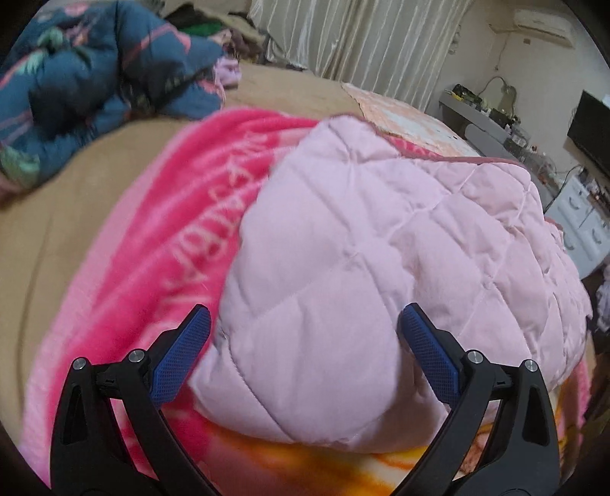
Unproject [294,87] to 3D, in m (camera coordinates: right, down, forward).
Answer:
(-0.040, -0.626, 0.799)

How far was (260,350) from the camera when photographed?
0.320ft

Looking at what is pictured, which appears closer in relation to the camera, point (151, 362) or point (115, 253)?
point (151, 362)

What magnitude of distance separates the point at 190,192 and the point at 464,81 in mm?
3149

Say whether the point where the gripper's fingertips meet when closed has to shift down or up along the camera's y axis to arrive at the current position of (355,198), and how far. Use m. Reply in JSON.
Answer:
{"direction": "up", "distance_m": 0.064}

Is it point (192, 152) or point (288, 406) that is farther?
point (192, 152)

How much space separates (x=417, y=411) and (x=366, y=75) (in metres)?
2.67

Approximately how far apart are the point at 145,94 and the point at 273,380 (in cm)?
61.0

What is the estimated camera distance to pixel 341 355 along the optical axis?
3.75 inches

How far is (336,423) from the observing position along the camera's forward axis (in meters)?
0.08

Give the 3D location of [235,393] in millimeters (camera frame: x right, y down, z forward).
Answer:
(-31, 68, 87)

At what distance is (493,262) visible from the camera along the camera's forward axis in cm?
11.7

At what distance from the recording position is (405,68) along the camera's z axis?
71.77 inches

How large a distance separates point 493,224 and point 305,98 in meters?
0.74

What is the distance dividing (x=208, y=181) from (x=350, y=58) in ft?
7.94

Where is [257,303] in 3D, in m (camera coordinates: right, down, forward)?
(-0.023, 0.030, 0.111)

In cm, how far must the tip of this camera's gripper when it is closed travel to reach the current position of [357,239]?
4.8

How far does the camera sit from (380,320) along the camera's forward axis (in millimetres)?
106

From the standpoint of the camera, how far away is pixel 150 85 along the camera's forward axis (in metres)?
0.35

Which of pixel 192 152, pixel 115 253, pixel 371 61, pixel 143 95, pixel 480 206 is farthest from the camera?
pixel 371 61

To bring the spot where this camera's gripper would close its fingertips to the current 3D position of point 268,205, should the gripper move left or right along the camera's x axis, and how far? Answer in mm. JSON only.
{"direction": "left", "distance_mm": 21}

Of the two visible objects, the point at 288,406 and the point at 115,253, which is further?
the point at 115,253

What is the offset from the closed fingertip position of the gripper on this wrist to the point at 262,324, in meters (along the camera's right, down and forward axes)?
(-0.020, 0.004, -0.025)

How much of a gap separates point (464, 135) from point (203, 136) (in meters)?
2.41

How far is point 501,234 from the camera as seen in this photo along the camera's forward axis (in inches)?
5.04

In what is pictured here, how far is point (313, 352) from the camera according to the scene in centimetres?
9.6

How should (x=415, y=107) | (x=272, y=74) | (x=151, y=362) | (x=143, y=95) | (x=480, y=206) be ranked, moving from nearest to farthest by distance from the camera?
1. (x=151, y=362)
2. (x=480, y=206)
3. (x=143, y=95)
4. (x=272, y=74)
5. (x=415, y=107)
